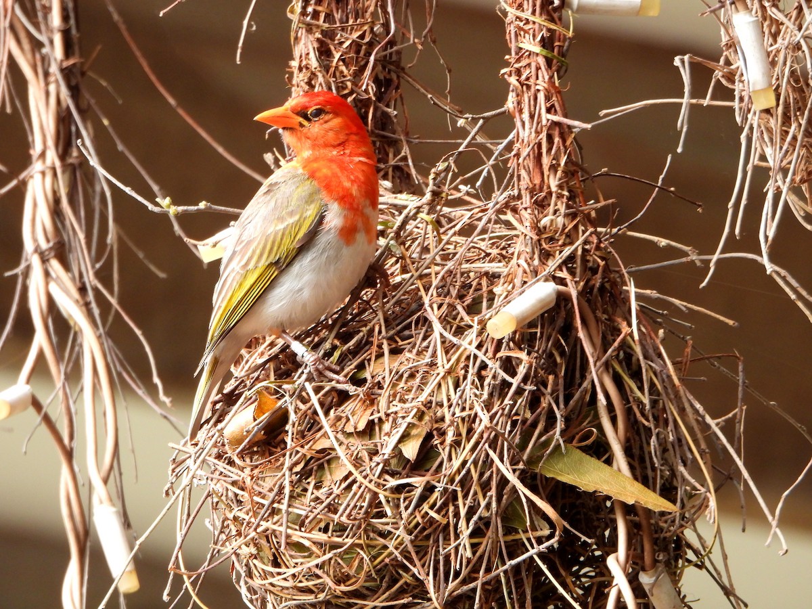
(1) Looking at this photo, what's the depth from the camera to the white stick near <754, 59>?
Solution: 38.8 centimeters
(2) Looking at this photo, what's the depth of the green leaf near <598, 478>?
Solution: 38.7 centimeters
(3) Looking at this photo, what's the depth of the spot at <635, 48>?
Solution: 55.2 centimeters
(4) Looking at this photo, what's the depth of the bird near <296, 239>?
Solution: 46.3 centimeters
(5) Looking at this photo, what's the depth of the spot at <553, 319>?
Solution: 40.2 centimeters
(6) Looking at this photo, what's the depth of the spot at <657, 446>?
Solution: 39.6 centimeters
